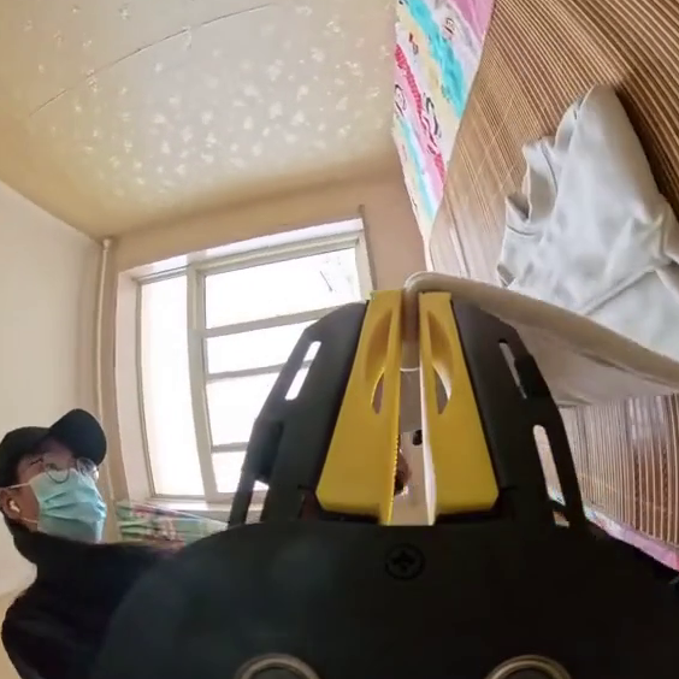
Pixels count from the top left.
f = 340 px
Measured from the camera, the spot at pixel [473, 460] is 7 centimetres away.
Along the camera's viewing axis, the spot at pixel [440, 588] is 4 centimetres out.
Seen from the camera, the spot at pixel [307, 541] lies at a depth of 5 centimetres.
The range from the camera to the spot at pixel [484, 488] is 6 centimetres.
